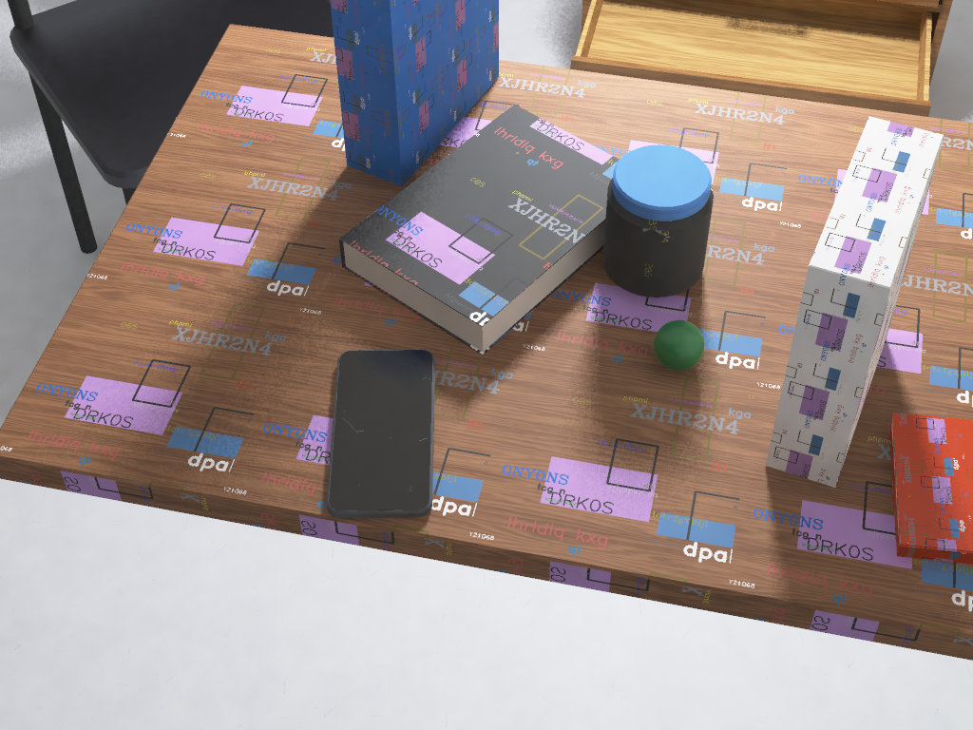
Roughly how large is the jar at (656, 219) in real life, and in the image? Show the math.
Actual size ≈ 12.2 cm
Edge pixels: (646, 296), (667, 145)
Size in the image = sqrt((667 - 646)^2 + (296 - 145)^2) = 152 px
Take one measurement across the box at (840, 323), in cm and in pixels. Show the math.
Actual size ≈ 26.3 cm
Edge pixels: (797, 475), (898, 124)
Size in the image = sqrt((898 - 797)^2 + (475 - 124)^2) = 365 px
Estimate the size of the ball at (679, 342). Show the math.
Actual size ≈ 3.8 cm
Edge pixels: (679, 320), (679, 370)
Size in the image = 370 - 320 = 50 px
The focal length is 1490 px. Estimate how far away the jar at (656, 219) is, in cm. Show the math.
Depth = focal length * actual size / size in the image = 1490 * 12.2 / 152 = 119.6 cm
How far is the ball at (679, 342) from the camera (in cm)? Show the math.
Depth = focal length * actual size / size in the image = 1490 * 3.8 / 50 = 113.2 cm
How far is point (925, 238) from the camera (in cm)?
127.2
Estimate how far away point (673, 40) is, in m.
2.57
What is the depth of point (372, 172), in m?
1.33
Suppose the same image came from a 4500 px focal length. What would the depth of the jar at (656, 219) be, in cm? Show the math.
Depth = focal length * actual size / size in the image = 4500 * 12.2 / 152 = 361.2 cm
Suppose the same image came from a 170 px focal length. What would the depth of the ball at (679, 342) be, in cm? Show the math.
Depth = focal length * actual size / size in the image = 170 * 3.8 / 50 = 12.9 cm
